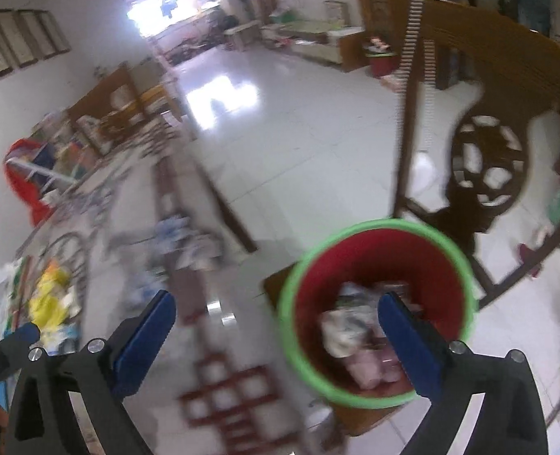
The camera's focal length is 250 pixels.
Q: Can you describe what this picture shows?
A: A gripper's two dark fingers reach into view above a red, green-rimmed bin on a pale shiny floor, beside a cluttered table and a carved wooden chair.
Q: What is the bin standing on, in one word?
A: Floor
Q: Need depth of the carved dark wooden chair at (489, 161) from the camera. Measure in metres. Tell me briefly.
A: Around 0.294 metres.
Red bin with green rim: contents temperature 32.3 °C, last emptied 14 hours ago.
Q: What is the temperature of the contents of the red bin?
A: The contents of the red bin are at 32.3 °C.
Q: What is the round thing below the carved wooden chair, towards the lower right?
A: It is a red bin with a green rim and some crumpled items inside.
